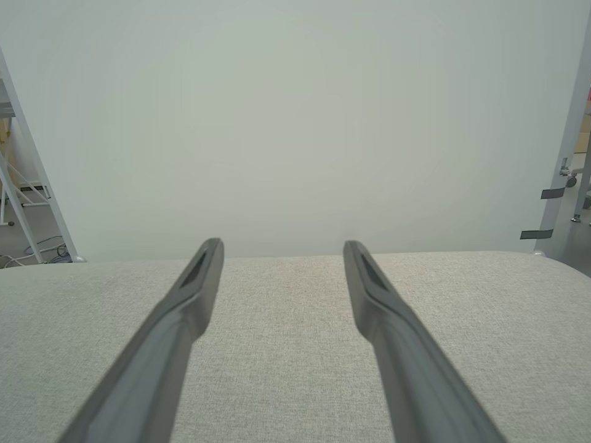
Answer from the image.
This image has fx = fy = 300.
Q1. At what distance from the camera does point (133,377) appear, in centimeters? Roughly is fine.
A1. 6 cm from the camera.

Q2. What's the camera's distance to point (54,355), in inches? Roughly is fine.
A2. 12 in.

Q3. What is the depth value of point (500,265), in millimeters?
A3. I'd say 448 mm.

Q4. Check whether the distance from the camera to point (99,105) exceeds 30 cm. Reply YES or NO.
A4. YES.

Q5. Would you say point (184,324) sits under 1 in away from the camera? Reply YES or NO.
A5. NO.

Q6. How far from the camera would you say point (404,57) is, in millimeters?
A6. 562 mm, roughly.

